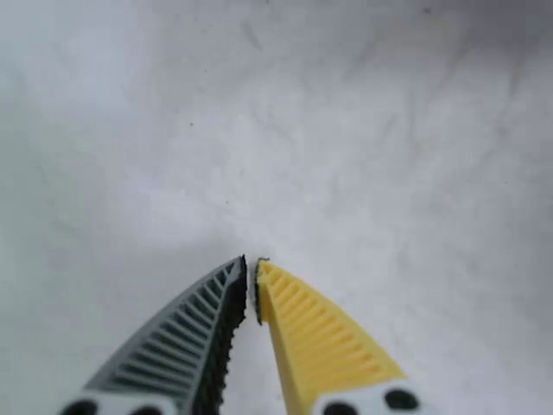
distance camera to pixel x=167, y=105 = 14.2 centimetres
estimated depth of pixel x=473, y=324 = 13.1 centimetres
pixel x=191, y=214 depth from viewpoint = 14.1 centimetres
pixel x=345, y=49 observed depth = 13.6 centimetres
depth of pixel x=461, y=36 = 13.2 centimetres
